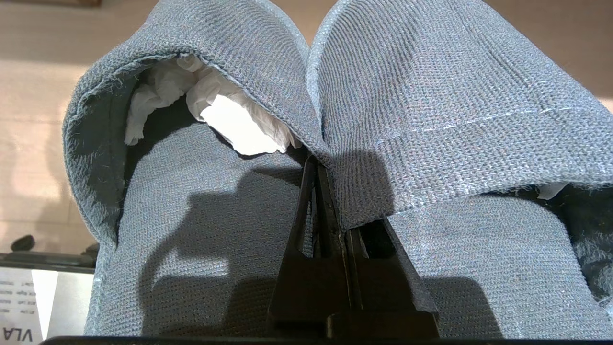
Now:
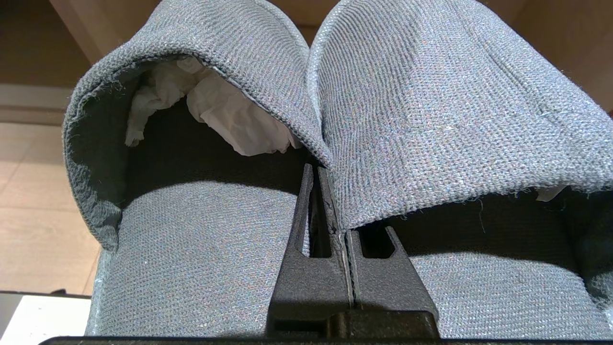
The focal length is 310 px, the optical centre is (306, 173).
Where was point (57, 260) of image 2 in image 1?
[32, 181]
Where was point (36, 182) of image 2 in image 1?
out of view
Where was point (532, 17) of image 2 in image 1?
out of view
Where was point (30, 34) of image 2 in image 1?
out of view
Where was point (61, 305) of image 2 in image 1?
[13, 276]
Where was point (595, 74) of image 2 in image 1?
out of view
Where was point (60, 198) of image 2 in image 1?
[13, 105]
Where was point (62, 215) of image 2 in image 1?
[22, 127]
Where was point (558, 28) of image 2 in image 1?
out of view
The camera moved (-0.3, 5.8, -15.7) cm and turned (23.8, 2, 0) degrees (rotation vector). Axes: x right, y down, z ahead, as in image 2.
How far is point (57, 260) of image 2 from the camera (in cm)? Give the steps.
Same point in image 1: (32, 181)
Lens distortion: small
Corrected for the turn = (32, 181) rotated by (-23.8, -2, 0) degrees = (-19, 322)
Parallax in x = -19 - 57 = -76 px
Pixels from centre = -19 - 306 = -325 px
Depth = (focal length * move right - pixels from centre * move ahead) / parallax = (310 * (-0.3) - (-325) * (-15.7)) / (-76) = (-93 - 5102.5) / (-76) = -5195.5 / (-76) = 68.4 cm
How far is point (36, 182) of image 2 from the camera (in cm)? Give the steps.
Same point in image 1: out of view, so can't triangulate
Depth by eye ≈ 76.7 cm
